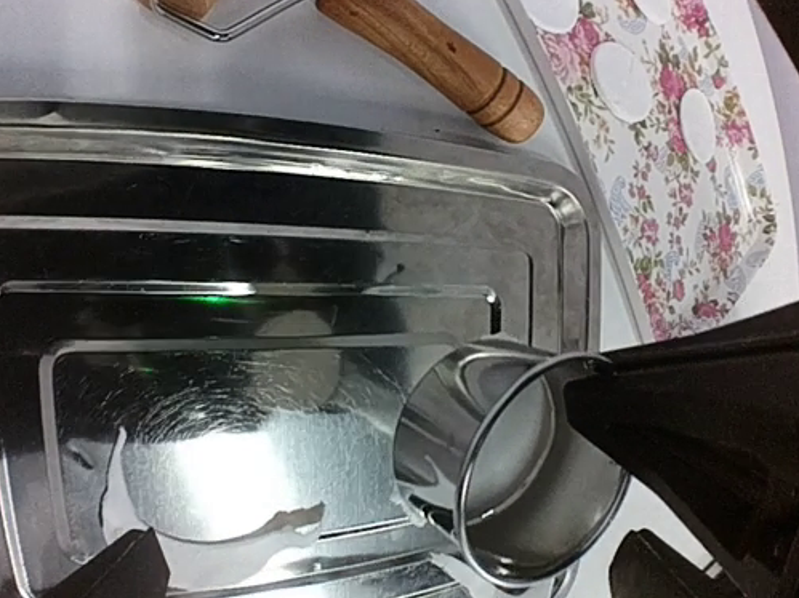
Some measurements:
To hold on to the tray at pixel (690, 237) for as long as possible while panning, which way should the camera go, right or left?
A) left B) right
B

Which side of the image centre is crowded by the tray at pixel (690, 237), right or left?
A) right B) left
A

